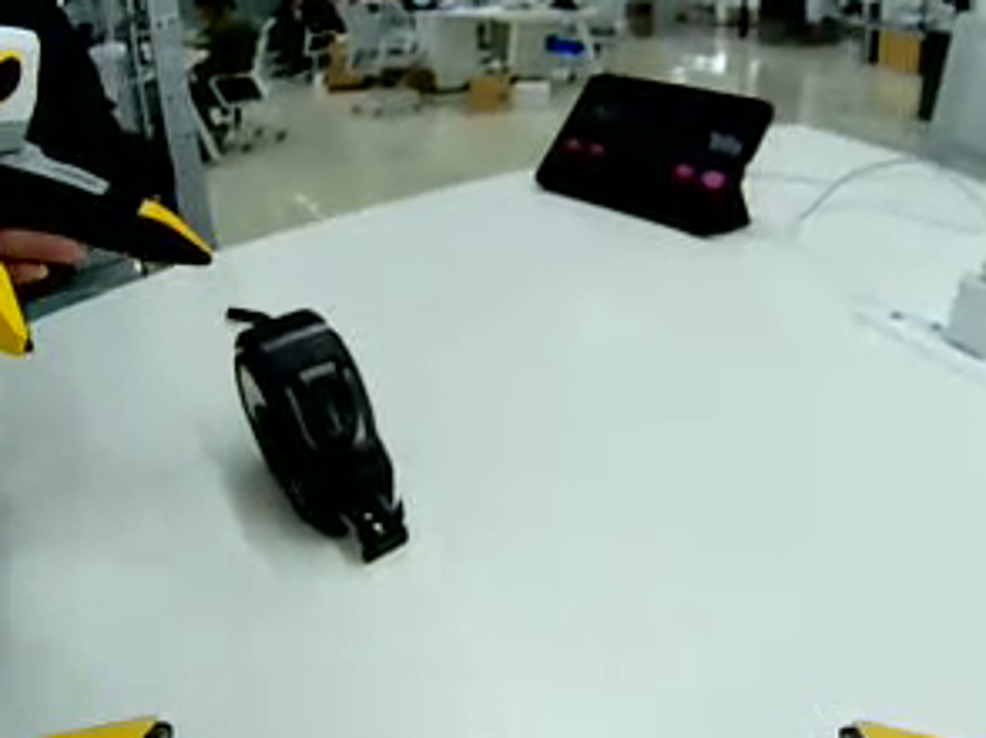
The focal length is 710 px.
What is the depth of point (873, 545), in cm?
28.7
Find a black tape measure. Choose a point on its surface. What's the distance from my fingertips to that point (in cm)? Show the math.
Where the fingertips would meet: pixel (524, 702), depth ~ 12.5 cm
Black tape measure: pixel (300, 384), depth ~ 28.4 cm
Forward = object depth - fingertip depth = 28.4 - 12.5 = 15.9 cm
Right of the fingertips ~ -8.7 cm
Down from the fingertips ~ -6.0 cm
Straight-line distance = sqrt(forward**2 + right**2 + down**2) = sqrt(15.9**2 + (-8.7)**2 + (-6.0)**2) = 19.1 cm
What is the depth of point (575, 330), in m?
0.456
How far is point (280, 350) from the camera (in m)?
0.289
